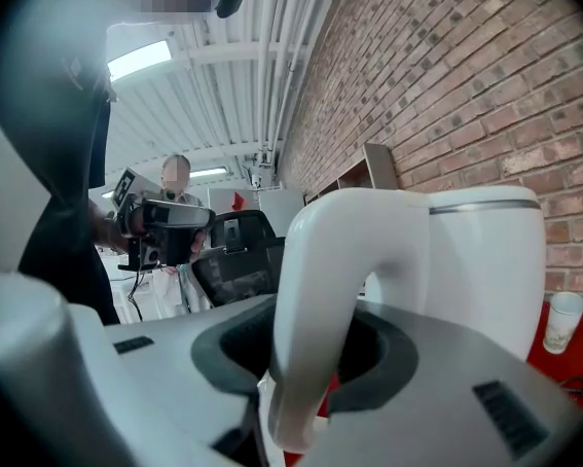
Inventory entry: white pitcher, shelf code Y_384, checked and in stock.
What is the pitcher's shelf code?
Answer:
The pitcher's shelf code is Y_384.
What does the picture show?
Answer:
A gripper is around the curved handle of a white container in a room with a brick wall, with people and an office chair in the background.
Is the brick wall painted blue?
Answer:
No, the bricks are reddish-brown.
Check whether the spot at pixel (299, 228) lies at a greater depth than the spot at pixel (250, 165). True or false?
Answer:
false
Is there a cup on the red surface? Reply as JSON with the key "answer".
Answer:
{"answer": "yes"}
